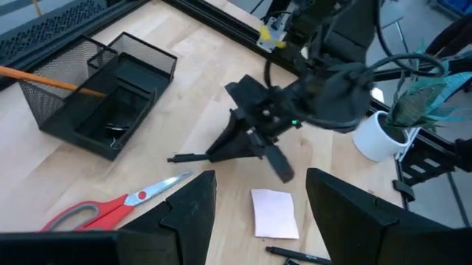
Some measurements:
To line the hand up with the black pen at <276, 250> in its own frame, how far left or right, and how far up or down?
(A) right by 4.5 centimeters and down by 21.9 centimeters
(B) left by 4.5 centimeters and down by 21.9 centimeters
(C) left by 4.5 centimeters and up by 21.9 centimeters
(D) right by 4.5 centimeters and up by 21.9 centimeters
A

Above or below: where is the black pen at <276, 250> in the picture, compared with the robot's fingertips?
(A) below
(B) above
A

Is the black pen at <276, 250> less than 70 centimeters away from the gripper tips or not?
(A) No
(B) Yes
B

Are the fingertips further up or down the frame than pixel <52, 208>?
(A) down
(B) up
B

